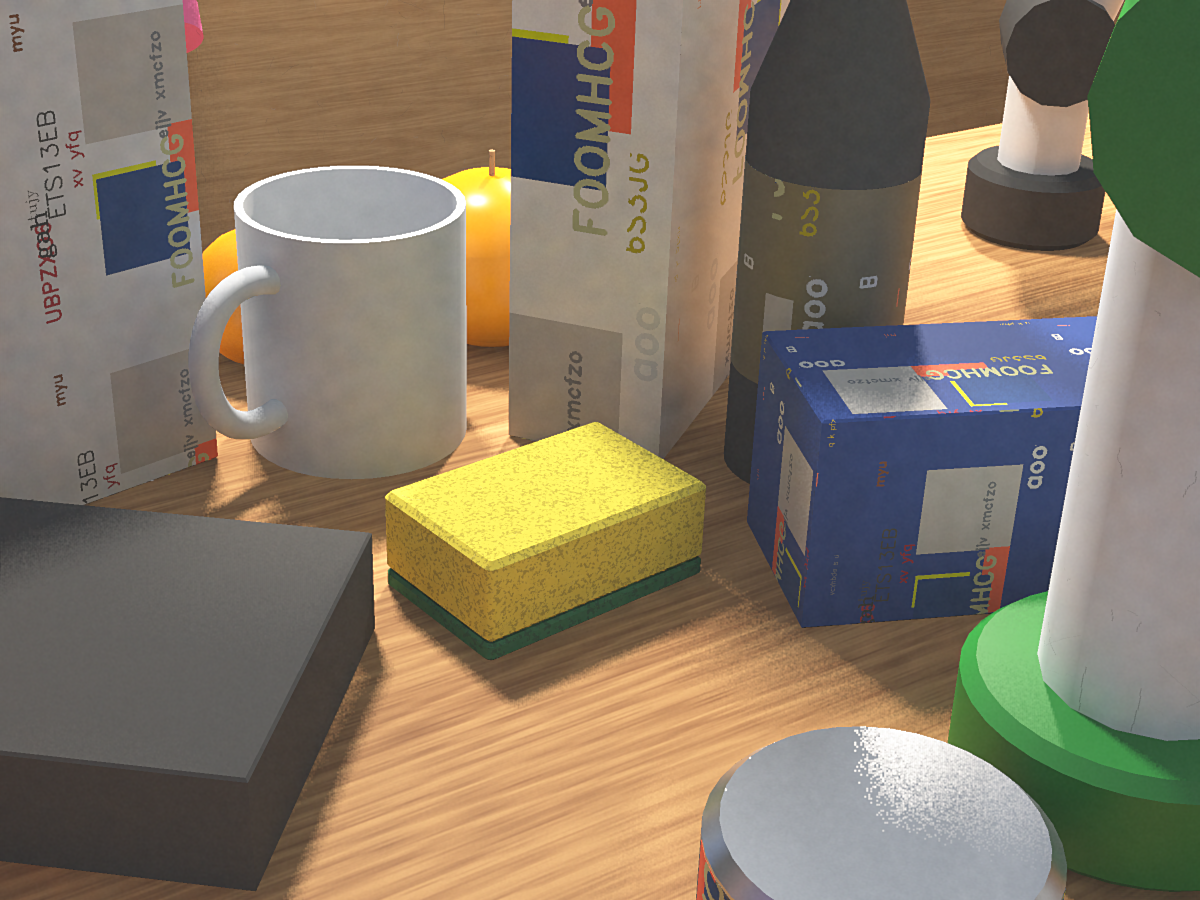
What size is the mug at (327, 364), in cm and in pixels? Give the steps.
True size: about 11.8 cm
Edge pixels: (327, 167), (327, 477)
Size in the image = 477 - 167 = 310 px
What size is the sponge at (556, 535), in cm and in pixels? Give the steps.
True size: about 10.3 cm
Edge pixels: (397, 590), (705, 485)
Size in the image = sqrt((705 - 397)^2 + (590 - 485)^2) = 325 px
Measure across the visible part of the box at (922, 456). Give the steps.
True size: about 9.7 cm
Edge pixels: (917, 324), (930, 617)
Size in the image = sqrt((930 - 917)^2 + (617 - 324)^2) = 293 px
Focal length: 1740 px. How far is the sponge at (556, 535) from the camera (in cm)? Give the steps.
Distance from the camera = focal length * true size / size in the image = 1740 * 10.3 / 325 = 55.1 cm
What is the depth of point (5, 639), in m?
0.463
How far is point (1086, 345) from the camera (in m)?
0.566
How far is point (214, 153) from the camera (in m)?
1.069
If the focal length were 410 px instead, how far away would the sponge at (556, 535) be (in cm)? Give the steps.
Distance from the camera = focal length * true size / size in the image = 410 * 10.3 / 325 = 13.0 cm
